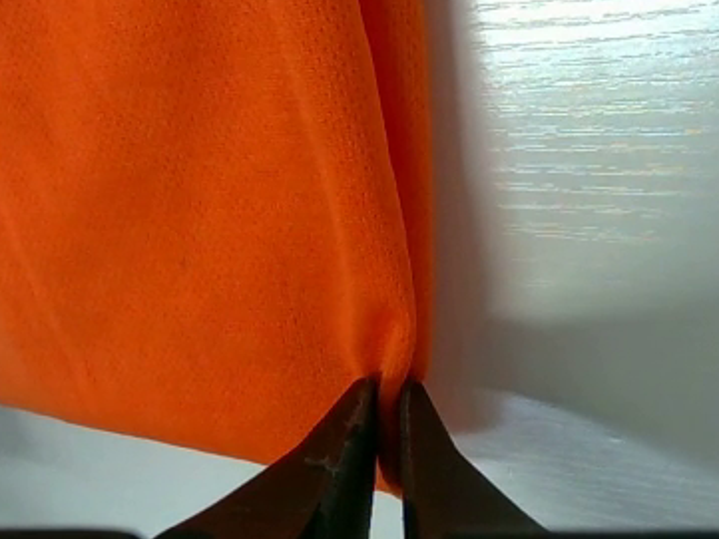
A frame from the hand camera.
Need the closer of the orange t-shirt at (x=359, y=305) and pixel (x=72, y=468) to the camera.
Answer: The orange t-shirt at (x=359, y=305)
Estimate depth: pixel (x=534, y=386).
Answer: 14.6 cm
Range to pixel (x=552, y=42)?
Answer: 12.1 cm
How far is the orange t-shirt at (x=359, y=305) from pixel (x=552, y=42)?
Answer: 5.8 cm
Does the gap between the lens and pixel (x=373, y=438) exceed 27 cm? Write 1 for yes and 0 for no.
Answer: 0
